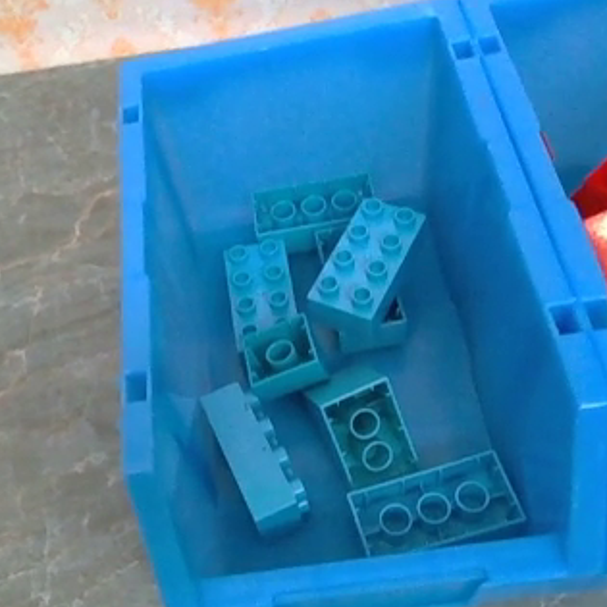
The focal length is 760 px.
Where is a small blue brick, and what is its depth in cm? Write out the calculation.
Location: (459, 501)
Endpoints: (362, 533), (511, 489)
Span in pixels = sqrt((511 - 362)^2 + (533 - 489)^2) = 155 px
Real span: about 6.2 cm
Depth = focal length * real span / span in pixels = 760 * 6.2 / 155 = 30.4 cm
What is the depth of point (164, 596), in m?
0.264
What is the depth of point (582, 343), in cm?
23.3
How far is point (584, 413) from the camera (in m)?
0.223
